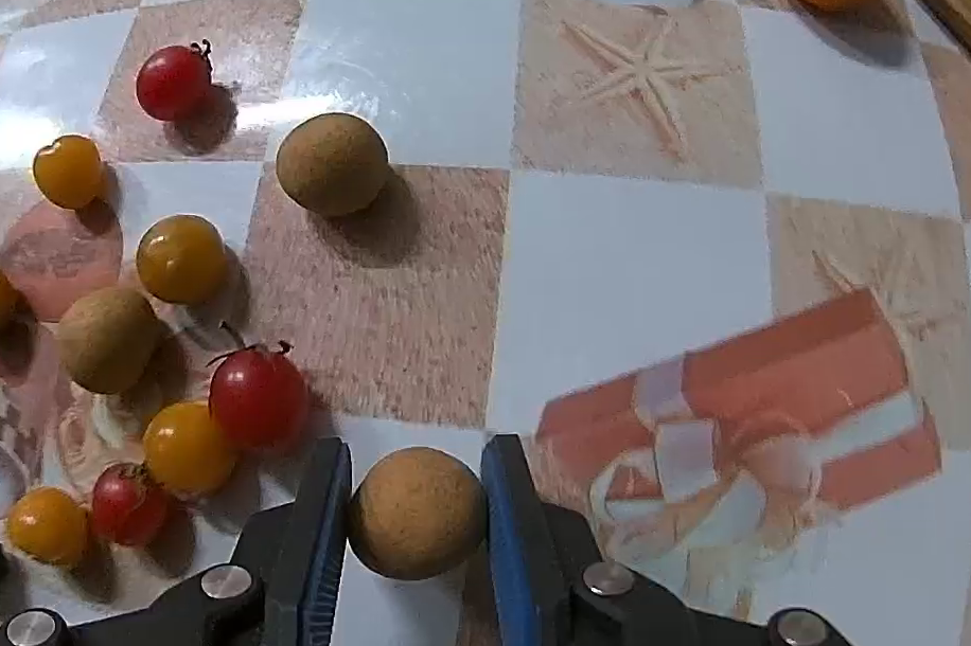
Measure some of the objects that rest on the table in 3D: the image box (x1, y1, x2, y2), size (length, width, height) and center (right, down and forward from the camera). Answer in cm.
- red cherry tomato: [91, 463, 170, 546]; [1.9, 1.7, 1.5]; [-8.1, 4.5, 13.6] cm
- red cherry tomato: [136, 41, 212, 121]; [2.0, 2.0, 1.8]; [-8.5, -6.7, 16.2] cm

